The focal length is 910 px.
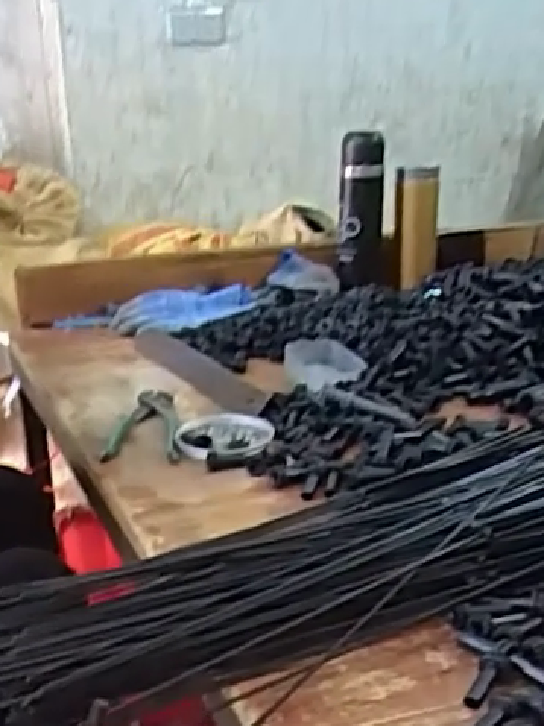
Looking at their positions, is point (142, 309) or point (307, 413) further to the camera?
point (142, 309)

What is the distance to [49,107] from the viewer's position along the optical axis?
2.549m

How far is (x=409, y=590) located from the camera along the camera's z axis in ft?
1.849

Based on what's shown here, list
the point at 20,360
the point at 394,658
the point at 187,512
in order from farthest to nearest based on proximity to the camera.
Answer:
the point at 20,360 > the point at 187,512 > the point at 394,658

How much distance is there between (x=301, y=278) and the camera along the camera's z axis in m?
1.307

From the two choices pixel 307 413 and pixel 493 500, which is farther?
pixel 307 413

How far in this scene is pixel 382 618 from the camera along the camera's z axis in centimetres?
55.2

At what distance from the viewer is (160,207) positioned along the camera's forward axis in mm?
2666

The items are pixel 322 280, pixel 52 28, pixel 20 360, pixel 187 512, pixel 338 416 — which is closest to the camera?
pixel 187 512

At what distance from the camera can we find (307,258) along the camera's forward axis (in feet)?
4.310

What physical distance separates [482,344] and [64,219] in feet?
4.873

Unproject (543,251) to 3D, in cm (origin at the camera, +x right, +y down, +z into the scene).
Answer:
(41.2, -16.8, 143.4)

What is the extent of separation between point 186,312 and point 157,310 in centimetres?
3.8

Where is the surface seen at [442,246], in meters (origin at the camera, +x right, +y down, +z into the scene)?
(0.266, -0.180, 1.463)

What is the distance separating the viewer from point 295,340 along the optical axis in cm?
106.6

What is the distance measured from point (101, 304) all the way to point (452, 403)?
0.545m

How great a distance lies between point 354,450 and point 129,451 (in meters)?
0.212

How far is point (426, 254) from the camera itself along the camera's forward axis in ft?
4.505

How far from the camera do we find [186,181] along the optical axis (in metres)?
2.655

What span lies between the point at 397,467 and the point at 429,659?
0.248 meters

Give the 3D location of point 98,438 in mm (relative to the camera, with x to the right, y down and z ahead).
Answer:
(-162, 70, 839)

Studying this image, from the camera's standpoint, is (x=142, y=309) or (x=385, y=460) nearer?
(x=385, y=460)

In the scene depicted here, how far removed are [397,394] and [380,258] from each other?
0.495 metres
